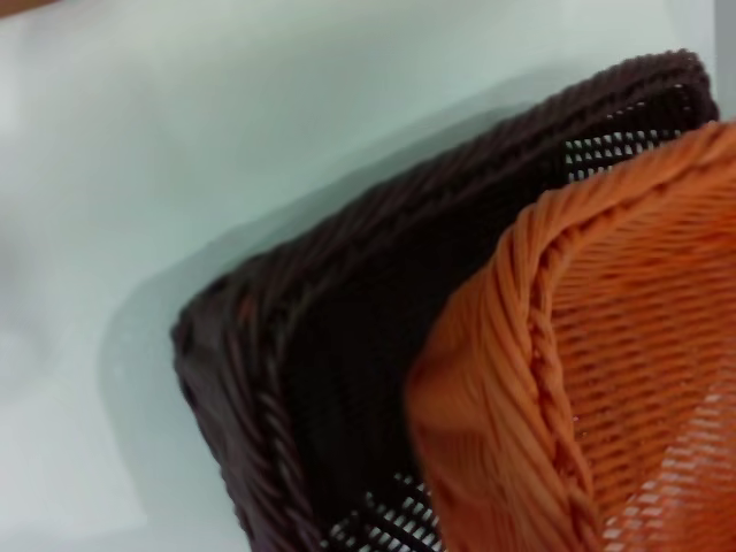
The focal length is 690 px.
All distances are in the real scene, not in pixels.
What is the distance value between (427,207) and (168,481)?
155mm

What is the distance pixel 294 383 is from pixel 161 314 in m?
0.070

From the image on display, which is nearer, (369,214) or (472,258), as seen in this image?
(369,214)

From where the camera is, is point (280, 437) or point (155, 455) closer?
point (280, 437)

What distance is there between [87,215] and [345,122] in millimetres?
117

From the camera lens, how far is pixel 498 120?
0.374 m

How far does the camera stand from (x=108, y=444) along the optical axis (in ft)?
0.855

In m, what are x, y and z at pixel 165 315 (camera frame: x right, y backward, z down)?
(-0.080, -0.266, 0.014)

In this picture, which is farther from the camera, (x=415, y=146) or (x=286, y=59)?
(x=415, y=146)

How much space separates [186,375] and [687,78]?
0.257m

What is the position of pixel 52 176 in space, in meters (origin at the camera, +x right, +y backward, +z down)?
(-0.106, -0.231, -0.033)

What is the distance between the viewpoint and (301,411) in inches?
12.30

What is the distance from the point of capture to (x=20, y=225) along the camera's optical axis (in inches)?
8.95

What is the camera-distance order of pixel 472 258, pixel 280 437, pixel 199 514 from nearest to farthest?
1. pixel 280 437
2. pixel 199 514
3. pixel 472 258

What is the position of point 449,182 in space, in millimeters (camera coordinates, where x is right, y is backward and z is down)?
(24, -228, -31)

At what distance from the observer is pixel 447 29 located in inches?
13.23

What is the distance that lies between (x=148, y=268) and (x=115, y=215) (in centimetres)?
2.3

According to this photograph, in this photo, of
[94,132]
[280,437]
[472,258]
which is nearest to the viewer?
[280,437]

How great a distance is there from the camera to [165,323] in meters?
0.267

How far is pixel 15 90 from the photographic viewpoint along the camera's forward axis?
0.717ft

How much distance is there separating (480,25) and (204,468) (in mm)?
247

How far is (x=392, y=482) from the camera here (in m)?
0.347

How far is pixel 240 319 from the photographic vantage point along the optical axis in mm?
181
